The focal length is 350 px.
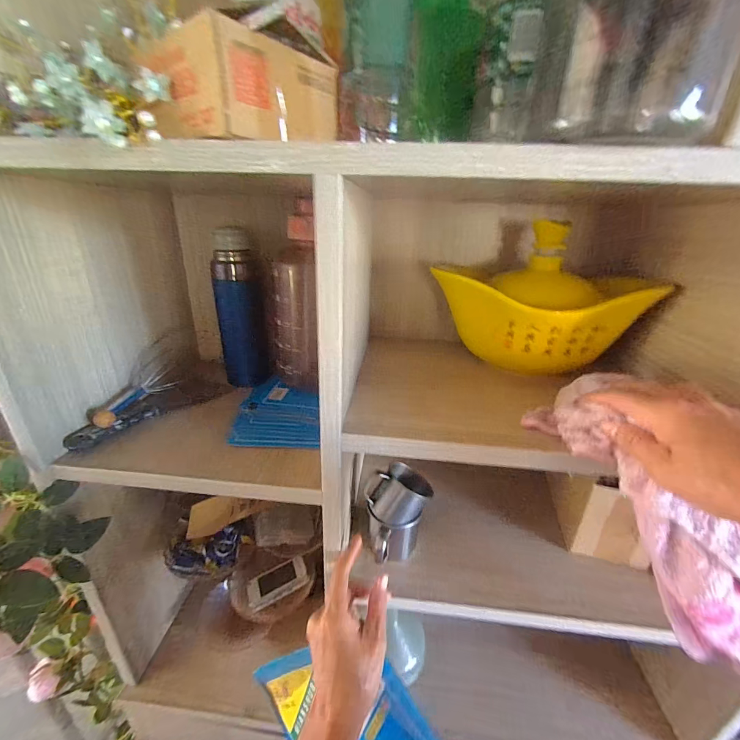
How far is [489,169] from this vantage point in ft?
0.744

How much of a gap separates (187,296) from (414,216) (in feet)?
1.333

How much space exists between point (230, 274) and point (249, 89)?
310 millimetres

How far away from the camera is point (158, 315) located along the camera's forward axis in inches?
20.85

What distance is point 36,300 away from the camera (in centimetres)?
35.0

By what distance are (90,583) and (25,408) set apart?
29.4cm

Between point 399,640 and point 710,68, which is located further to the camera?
point 399,640

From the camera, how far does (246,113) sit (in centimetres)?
23.1

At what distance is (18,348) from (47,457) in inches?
4.87

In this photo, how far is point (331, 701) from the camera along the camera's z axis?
305 millimetres

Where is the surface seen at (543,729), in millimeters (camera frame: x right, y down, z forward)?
(259, 537, 516)

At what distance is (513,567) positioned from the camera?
478 mm

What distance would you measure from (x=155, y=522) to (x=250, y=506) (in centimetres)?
19.7

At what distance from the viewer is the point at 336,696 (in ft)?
1.003

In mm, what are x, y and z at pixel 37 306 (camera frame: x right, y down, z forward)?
(-335, -64, 351)

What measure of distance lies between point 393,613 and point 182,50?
712 mm

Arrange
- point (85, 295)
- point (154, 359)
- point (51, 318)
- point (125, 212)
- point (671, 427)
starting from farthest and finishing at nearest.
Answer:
point (154, 359) → point (125, 212) → point (85, 295) → point (51, 318) → point (671, 427)

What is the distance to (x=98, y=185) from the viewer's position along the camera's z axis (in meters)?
0.423

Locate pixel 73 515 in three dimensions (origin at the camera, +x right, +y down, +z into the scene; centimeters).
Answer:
(-33.4, 16.4, 39.1)

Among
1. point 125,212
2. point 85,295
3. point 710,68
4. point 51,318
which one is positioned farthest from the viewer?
point 125,212

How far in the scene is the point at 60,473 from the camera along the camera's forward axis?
39.0cm

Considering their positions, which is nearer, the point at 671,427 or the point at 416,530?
the point at 671,427

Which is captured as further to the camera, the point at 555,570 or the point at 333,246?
the point at 555,570
